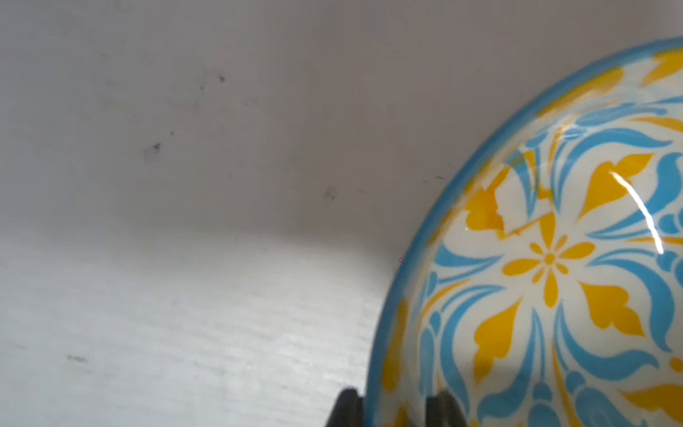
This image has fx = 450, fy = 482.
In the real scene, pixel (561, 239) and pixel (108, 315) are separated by 121 mm, point to point.
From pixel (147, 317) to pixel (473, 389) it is 88 mm.
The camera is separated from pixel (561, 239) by 127 mm.
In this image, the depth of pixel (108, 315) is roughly 123 mm.
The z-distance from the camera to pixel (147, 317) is 125 mm.
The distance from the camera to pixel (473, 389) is 129 mm.
